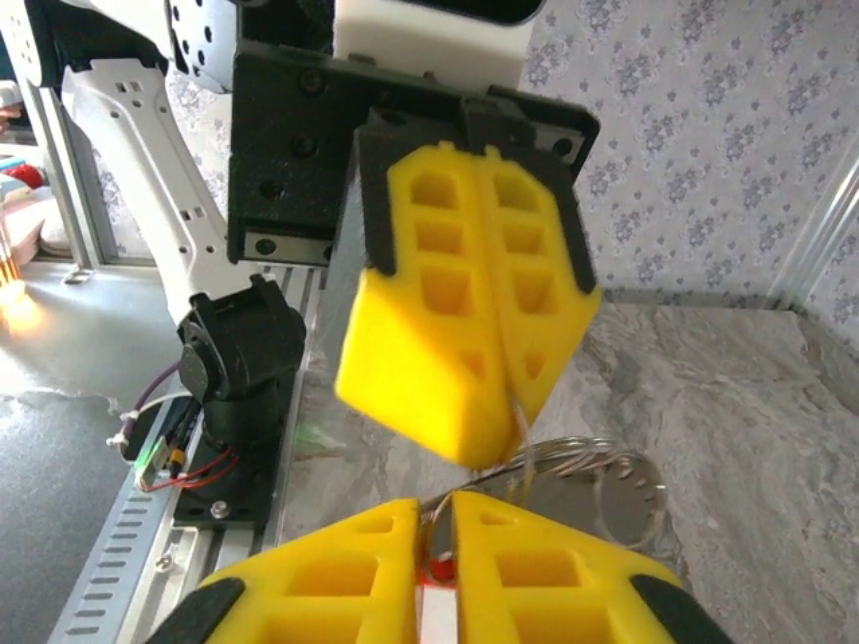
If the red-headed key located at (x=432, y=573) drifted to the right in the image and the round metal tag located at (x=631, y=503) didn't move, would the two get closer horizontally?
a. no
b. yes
b.
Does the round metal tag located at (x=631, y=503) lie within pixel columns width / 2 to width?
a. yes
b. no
a.
